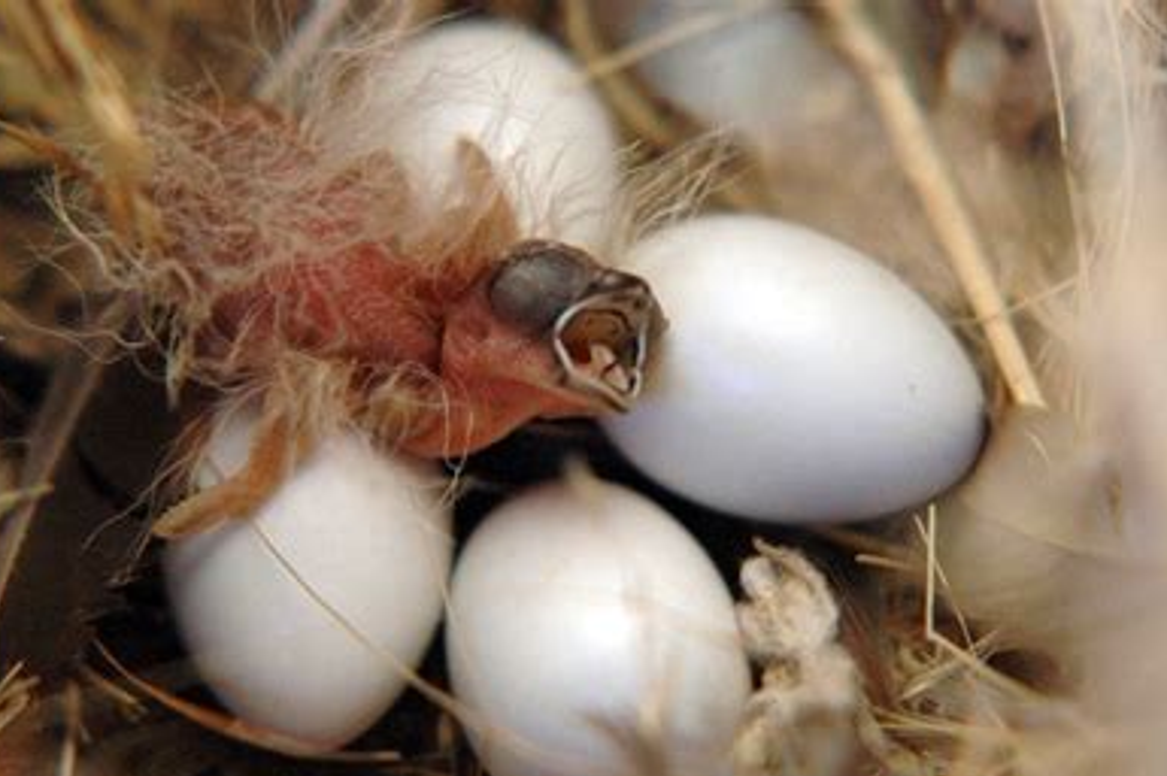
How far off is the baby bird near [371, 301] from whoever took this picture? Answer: Approximately 11 cm.
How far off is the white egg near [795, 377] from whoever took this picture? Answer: Approximately 11 cm.
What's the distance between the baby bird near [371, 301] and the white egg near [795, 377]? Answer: Approximately 2 cm.
